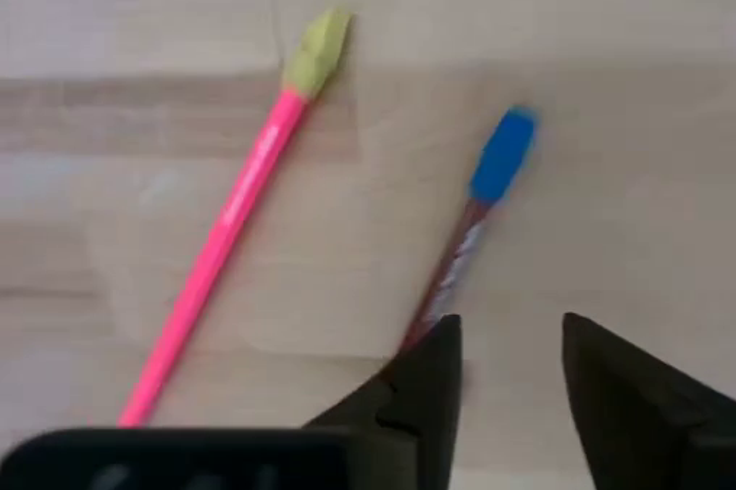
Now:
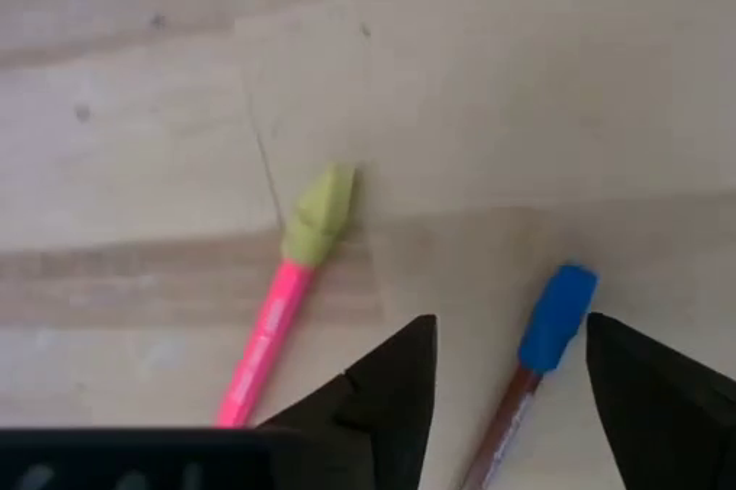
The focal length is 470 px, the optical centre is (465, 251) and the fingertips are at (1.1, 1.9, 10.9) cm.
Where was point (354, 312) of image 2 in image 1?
[335, 151]
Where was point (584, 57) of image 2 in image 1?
out of view
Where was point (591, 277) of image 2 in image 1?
[531, 124]
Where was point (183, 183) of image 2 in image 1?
[200, 22]
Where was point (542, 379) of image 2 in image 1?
[489, 210]
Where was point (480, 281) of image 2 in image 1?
[442, 125]
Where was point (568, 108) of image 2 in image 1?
out of view
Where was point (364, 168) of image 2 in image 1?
[357, 19]
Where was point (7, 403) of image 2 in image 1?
[10, 229]
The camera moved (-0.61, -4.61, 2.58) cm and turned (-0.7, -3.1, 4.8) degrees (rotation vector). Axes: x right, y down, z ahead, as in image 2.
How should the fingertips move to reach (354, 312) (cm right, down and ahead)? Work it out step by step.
In image 1: (335, 151)
Lens distortion: small
Without the rotation = (335, 151) rotated by (0.7, 3.1, -4.8) degrees = (354, 156)
Parallax in y = 156 - 312 = -156 px
Pixels from centre = 156 - 251 = -95 px
Depth = (focal length * move down - pixels from centre * move ahead) / parallax = (470 * (-4.61) - (-95) * 2.58) / (-156) = (-2166.7 - (-245.1)) / (-156) = -1921.6 / (-156) = 12.3 cm
Right of the camera = (x - centre x) * depth / focal length = (354 - 465) * 12.3 / 470 = -2.9 cm
Down from the camera = (y - centre y) * depth / focal length = (312 - 251) * 12.3 / 470 = 1.6 cm
From the fingertips = (right, down, depth) - fingertips = (-2.9, 1.6, 12.3) - (1.1, 1.9, 10.9) = (-4.0, -0.3, 1.4) cm
Between the fingers? maybe
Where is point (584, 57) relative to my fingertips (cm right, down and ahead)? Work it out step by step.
In image 1: out of view, so can't triangulate
Estimated depth ~ 9.5 cm
Right of the camera = (x - centre x) * depth / focal length = (584 - 465) * 9.5 / 470 = 2.4 cm
Down from the camera = (y - centre y) * depth / focal length = (57 - 251) * 9.5 / 470 = -3.9 cm
From the fingertips = (right, down, depth) - fingertips = (2.4, -3.9, 9.5) - (1.1, 1.9, 10.9) = (1.3, -5.8, -1.4) cm
Between the fingers? no
